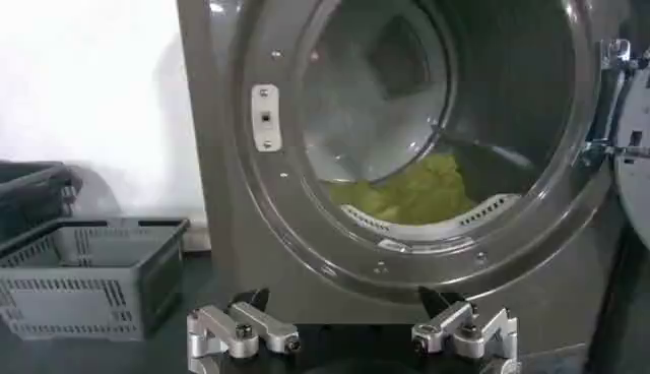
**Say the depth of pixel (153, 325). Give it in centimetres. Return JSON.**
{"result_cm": 58.7}

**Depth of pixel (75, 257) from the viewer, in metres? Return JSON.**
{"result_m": 0.730}

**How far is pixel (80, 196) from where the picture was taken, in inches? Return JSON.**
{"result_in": 29.8}

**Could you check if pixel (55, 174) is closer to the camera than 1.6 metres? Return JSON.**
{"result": true}

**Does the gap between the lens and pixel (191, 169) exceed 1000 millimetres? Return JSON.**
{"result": false}

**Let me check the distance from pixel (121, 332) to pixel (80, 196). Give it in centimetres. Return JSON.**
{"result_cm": 36.0}

